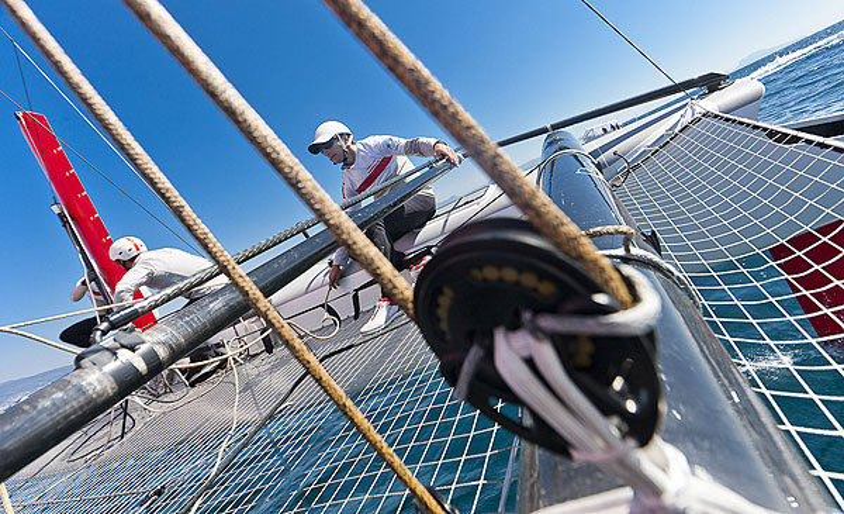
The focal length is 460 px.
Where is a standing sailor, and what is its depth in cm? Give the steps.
Location: (370, 175)
Endpoints: (373, 135), (390, 318)
Span in pixels = √((390 − 373)² + (318 − 135)²) = 184 px
Real span ≈ 120.0 cm
Distance = focal length × real span ÷ span in pixels = 460 × 120.0 ÷ 184 = 300.0 cm
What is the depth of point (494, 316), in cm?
72.8
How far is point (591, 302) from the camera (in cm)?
70.5
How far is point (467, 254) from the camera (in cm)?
71.2
